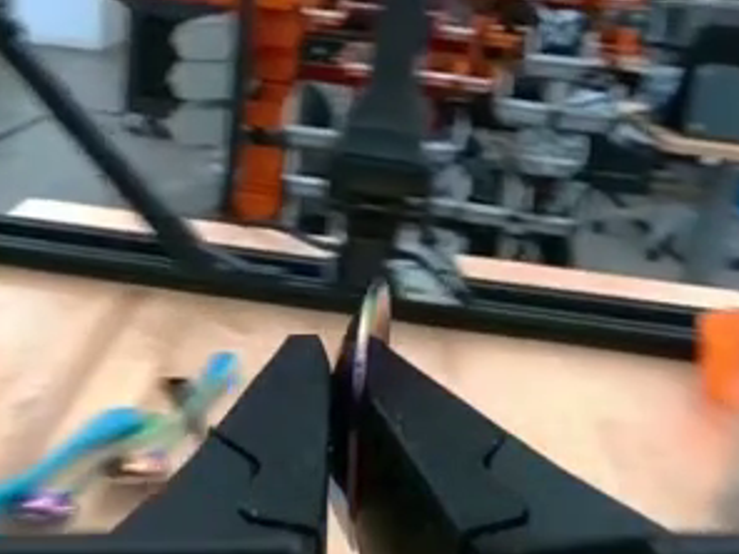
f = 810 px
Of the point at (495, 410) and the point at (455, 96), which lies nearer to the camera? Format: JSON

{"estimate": "point at (495, 410)"}

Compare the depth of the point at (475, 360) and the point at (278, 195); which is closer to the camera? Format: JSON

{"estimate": "point at (475, 360)"}

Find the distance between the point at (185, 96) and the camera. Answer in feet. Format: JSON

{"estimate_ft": 8.6}

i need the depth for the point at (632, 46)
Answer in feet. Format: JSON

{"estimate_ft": 7.1}

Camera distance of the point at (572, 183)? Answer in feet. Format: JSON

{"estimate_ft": 7.4}

